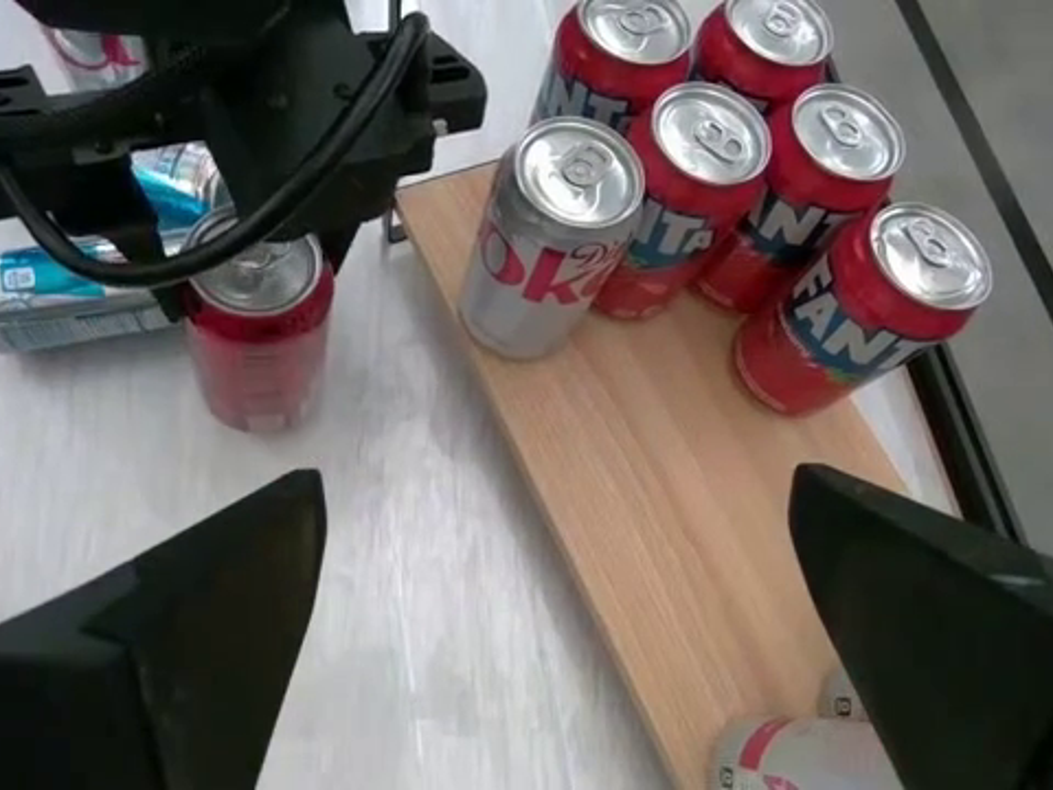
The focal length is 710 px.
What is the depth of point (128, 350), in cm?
39.9
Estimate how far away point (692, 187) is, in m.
0.296
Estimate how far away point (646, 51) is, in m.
0.315
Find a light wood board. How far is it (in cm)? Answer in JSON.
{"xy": [654, 457], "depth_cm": 37.9}
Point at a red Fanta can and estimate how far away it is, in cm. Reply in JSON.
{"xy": [698, 141], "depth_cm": 30.1}
